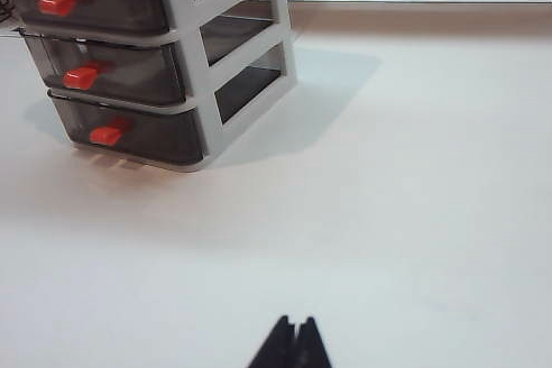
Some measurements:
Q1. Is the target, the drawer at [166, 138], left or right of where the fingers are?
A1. Left

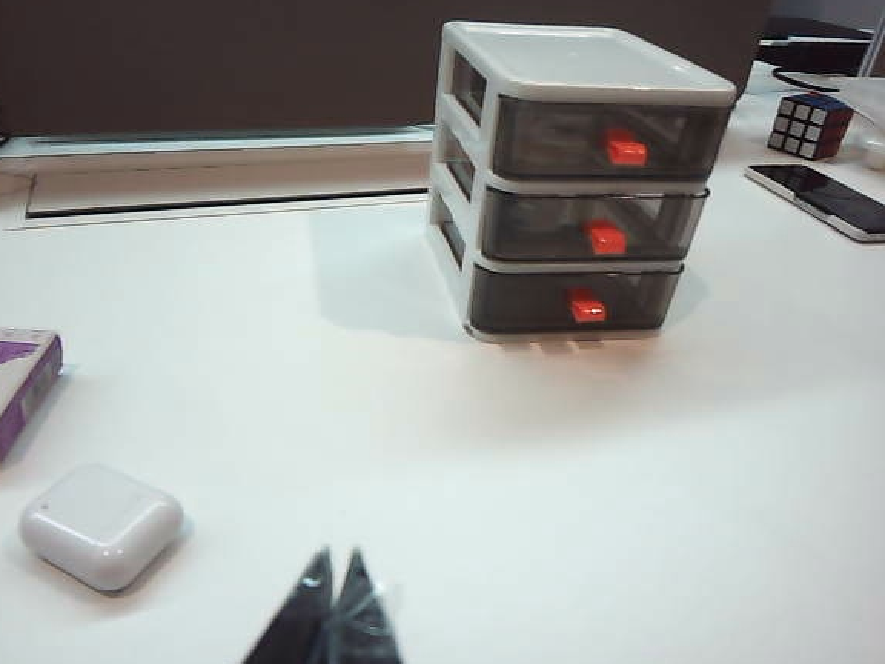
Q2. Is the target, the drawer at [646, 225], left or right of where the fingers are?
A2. Right

